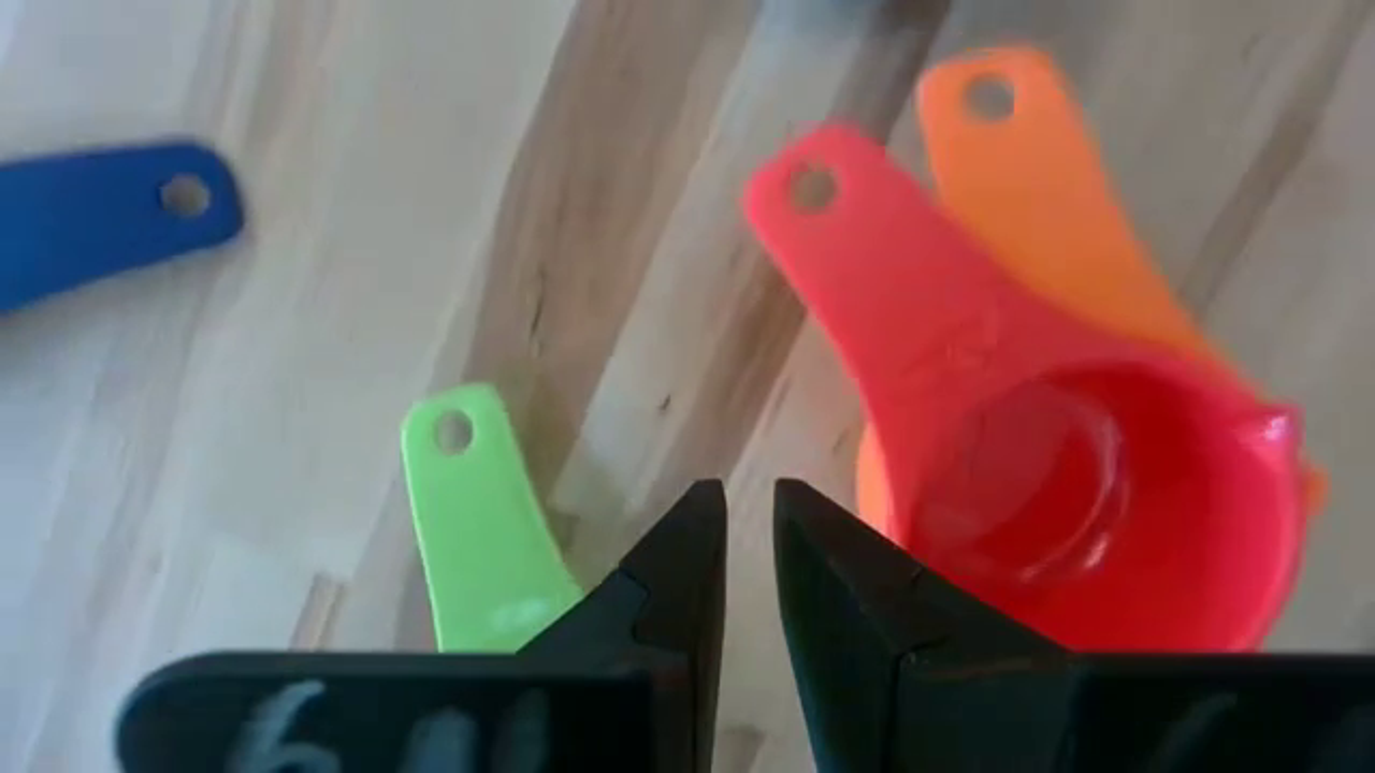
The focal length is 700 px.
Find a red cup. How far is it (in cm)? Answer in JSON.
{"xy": [1090, 464], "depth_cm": 17.5}
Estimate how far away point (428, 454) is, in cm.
17.6
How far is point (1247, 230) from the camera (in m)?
0.182
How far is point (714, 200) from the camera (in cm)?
18.5
